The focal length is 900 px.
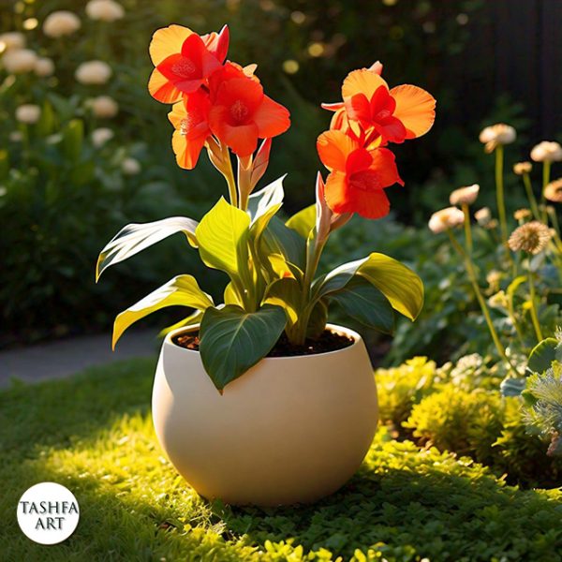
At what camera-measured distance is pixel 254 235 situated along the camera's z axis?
2.25 m

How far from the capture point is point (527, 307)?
2.82 metres

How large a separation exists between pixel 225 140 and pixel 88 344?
2.66m

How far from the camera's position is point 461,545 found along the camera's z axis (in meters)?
1.95

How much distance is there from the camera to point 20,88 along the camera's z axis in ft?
17.4

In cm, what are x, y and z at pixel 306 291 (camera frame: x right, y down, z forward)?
(7, 3, 232)

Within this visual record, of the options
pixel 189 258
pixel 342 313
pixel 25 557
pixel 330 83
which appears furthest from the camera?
pixel 330 83

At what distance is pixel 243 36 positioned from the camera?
6.73 meters

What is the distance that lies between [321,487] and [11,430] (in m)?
1.43

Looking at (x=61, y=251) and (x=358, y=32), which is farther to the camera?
(x=358, y=32)

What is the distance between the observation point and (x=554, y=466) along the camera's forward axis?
248 centimetres

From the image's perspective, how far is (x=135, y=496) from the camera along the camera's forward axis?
2.34 m

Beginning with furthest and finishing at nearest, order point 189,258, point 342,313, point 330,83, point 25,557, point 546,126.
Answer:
point 330,83 → point 546,126 → point 189,258 → point 342,313 → point 25,557

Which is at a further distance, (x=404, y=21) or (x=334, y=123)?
(x=404, y=21)

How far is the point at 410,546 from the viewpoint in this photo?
1.93 meters

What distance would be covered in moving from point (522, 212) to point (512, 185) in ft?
11.5

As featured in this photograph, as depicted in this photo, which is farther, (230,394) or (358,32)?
(358,32)

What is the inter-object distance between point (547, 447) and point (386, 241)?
2.12 m

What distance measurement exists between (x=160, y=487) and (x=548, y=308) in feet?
4.29

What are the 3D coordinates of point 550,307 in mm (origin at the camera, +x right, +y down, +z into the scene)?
(832, 82, 2793)

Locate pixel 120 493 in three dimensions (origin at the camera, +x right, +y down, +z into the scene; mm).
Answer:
(-424, 560, 2385)

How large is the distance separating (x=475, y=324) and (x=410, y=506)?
1279 millimetres

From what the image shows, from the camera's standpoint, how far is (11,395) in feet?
11.8
